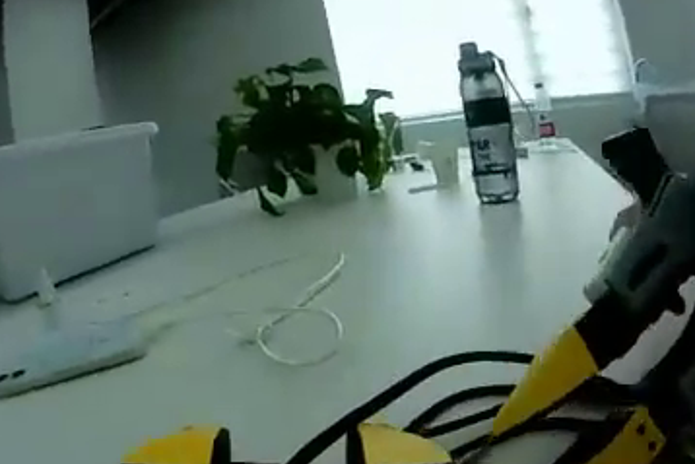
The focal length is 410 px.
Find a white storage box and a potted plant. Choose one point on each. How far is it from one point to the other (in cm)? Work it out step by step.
White storage box: at (63, 206), depth ≈ 60.1 cm
Potted plant: at (299, 129), depth ≈ 81.7 cm
Gap in the image plane ≈ 42.8 cm
Depth gap = 81.7 - 60.1 = 21.6 cm
Distance = sqrt(gap in the image plane^2 + depth gap^2) = sqrt(42.8^2 + 21.6^2) = 47.9 cm
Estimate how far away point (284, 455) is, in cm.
17.5
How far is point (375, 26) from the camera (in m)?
2.273
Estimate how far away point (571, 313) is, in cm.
22.7
